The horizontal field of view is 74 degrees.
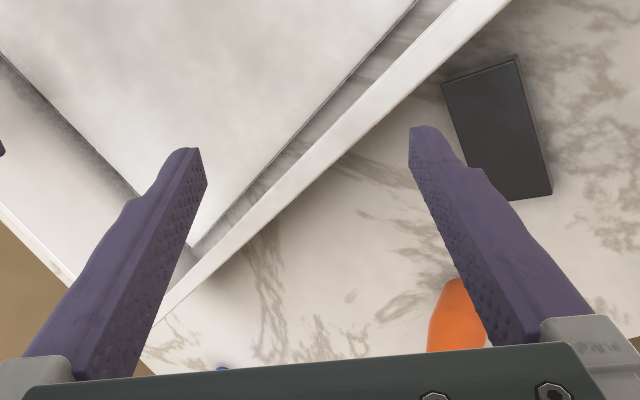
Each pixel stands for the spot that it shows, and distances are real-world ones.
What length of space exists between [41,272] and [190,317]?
123.5 centimetres

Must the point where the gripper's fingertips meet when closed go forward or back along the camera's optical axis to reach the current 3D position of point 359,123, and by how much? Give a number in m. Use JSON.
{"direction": "forward", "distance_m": 0.043}

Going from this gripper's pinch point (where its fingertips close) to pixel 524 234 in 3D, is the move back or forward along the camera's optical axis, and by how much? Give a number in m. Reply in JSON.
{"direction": "back", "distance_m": 0.067}

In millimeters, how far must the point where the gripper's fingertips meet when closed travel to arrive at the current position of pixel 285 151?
251

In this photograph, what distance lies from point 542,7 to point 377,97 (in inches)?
5.64

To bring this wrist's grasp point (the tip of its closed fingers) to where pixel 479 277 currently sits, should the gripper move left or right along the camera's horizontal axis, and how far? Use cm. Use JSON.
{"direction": "right", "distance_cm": 4.2}

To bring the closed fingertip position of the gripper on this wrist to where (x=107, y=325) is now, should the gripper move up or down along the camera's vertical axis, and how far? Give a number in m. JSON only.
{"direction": "down", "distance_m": 0.043}

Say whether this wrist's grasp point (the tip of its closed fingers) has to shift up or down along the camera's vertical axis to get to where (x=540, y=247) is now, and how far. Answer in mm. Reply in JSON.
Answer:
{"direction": "down", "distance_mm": 28}

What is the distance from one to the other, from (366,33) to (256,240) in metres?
0.283

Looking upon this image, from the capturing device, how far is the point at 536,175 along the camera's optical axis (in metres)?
0.294

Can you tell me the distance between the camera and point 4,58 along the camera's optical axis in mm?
563

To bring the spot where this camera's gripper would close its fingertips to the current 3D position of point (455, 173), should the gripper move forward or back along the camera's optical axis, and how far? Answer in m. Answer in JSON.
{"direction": "back", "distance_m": 0.041}

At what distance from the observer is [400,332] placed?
1.535 feet

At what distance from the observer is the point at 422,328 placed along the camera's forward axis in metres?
0.449

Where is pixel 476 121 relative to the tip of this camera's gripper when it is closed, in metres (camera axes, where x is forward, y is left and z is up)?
(0.128, -0.115, 0.037)

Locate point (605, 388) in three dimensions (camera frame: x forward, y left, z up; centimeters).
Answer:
(6.6, -4.5, -3.0)

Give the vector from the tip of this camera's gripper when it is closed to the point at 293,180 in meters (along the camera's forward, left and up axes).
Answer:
(0.083, 0.010, -0.006)

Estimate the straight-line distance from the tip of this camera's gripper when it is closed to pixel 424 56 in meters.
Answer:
0.067

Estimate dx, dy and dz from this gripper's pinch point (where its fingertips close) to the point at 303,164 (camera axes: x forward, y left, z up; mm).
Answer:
(73, 4, 3)

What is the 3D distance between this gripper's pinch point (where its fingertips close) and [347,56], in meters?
0.182
